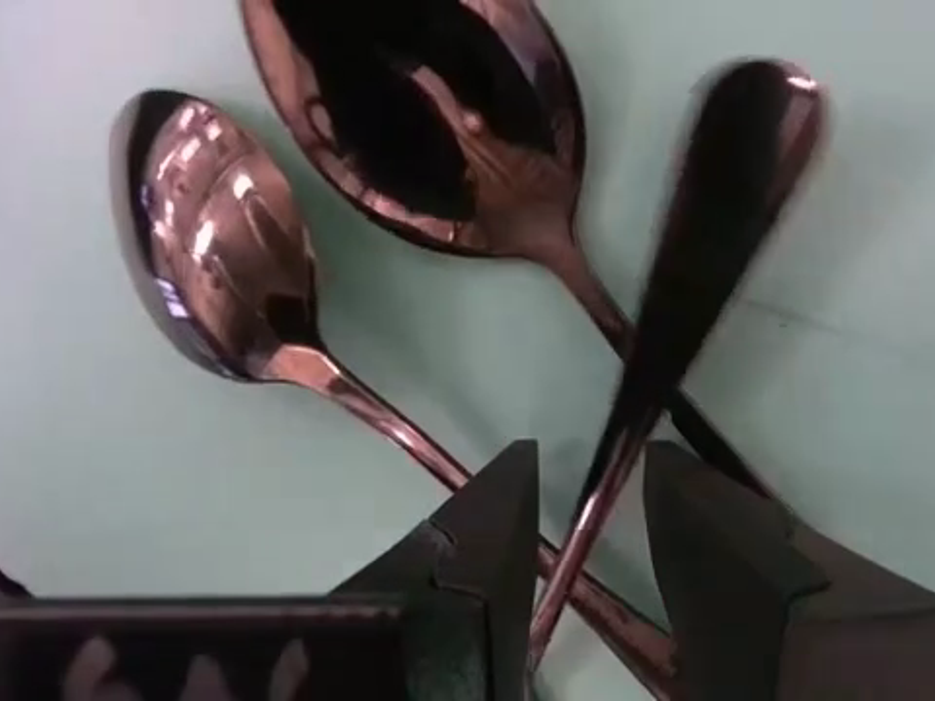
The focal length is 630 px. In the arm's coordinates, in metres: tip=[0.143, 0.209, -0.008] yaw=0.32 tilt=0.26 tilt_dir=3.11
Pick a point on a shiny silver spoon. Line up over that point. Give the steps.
Shiny silver spoon: at (207, 215)
Going straight down, the gripper lands at: (593, 466)
Offset right in the picture ≈ -0.057 m
Offset up in the picture ≈ 0.044 m
Picture right, in the arm's axes = (cos(yaw), sin(yaw)) = (cos(0.32), sin(0.32)) = (0.949, 0.315)
Picture up, in the arm's axes = (-sin(yaw), cos(yaw)) = (-0.315, 0.949)
Move = offset right * picture right + offset up * picture up = -0.057 * (0.949, 0.315) + 0.044 * (-0.315, 0.949) = (-0.068, 0.024) m
Goal = tip + move = (0.143, 0.209) + (-0.068, 0.024) = (0.075, 0.233) m
Length of the move = sqrt((-0.068)^2 + 0.024^2) = 0.072 m
Lined up to begin with (within 0.02 m)? 0.072 >= 0.02, so no
